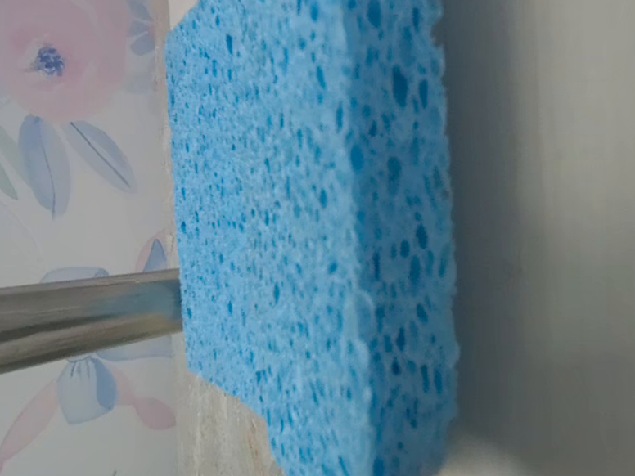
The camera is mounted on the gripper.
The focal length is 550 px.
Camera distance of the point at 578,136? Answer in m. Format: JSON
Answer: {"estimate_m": 0.080}
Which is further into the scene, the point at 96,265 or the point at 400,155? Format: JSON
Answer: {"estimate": "point at 96,265"}
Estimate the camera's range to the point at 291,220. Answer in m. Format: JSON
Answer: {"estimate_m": 0.097}
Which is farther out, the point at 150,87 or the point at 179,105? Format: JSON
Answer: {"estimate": "point at 150,87"}
